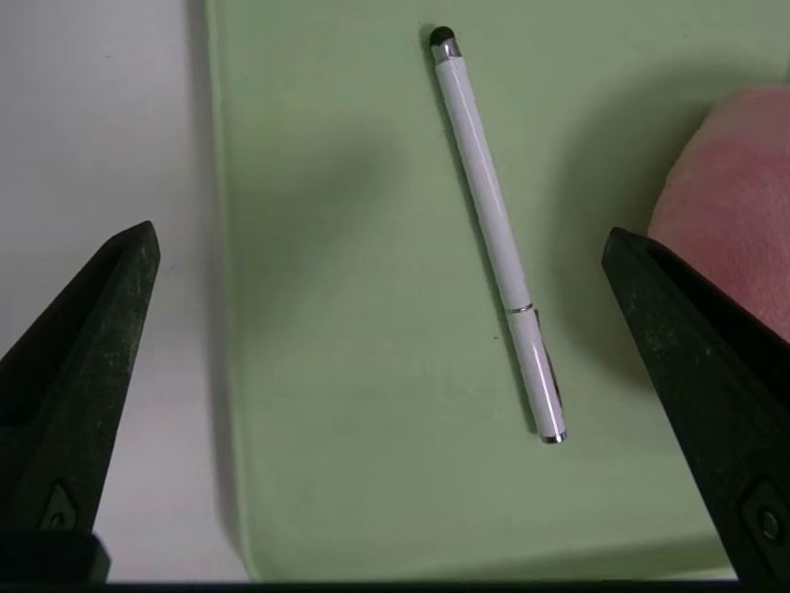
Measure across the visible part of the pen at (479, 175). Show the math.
Real size ≈ 14.4 cm
Endpoints: (438, 27), (556, 443)
Apparent size = √((556 − 438)² + (443 − 27)²) = 432 px
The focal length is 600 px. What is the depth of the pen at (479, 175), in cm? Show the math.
Distance = focal length × real size / apparent size = 600 × 14.4 / 432 = 20.0 cm
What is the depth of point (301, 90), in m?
0.19
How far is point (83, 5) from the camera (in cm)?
18.2
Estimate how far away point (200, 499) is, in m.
0.20
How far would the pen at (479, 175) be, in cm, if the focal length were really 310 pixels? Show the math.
Distance = focal length × real size / apparent size = 310 × 14.4 / 432 = 10.3 cm
